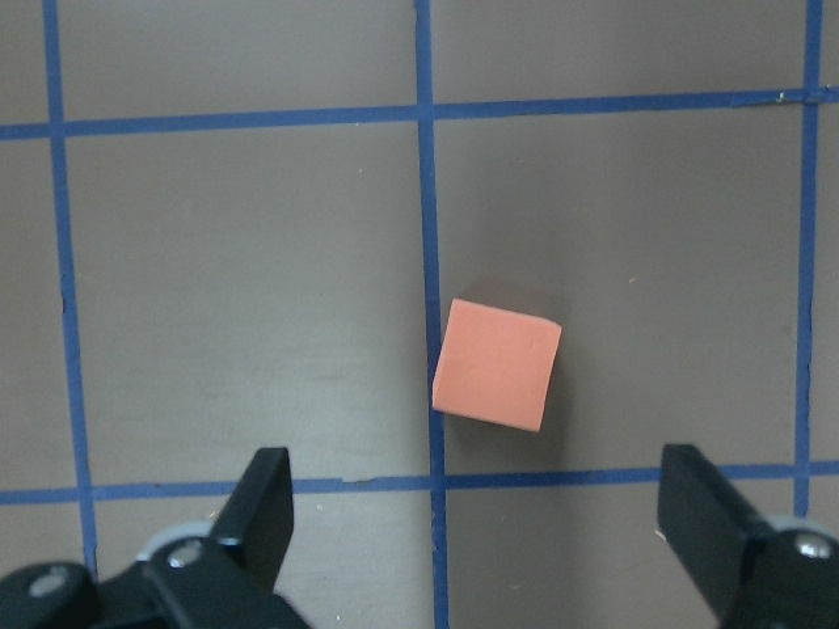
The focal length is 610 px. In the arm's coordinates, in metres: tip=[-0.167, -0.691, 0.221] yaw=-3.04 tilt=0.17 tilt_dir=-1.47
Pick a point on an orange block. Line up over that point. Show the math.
Orange block: pixel (500, 353)
Where the gripper would land: (458, 368)
Offset right in the picture ~ 0.023 m
Offset up in the picture ~ 0.008 m
Picture right, in the arm's axes = (cos(yaw), sin(yaw)) = (cos(-3.04), sin(-3.04)) = (-0.995, -0.101)
Picture up, in the arm's axes = (-sin(yaw), cos(yaw)) = (0.101, -0.995)
Move = offset right * picture right + offset up * picture up = 0.023 * (-0.995, -0.101) + 0.008 * (0.101, -0.995) = (-0.022, -0.010) m
New position = tip + move = (-0.167, -0.691) + (-0.022, -0.010) = (-0.189, -0.701) m
Distance to move = sqrt((-0.022)**2 + (-0.010)**2) = 0.024 m
Lined up to begin with (within 0.02 m)? 0.024 >= 0.02, so no
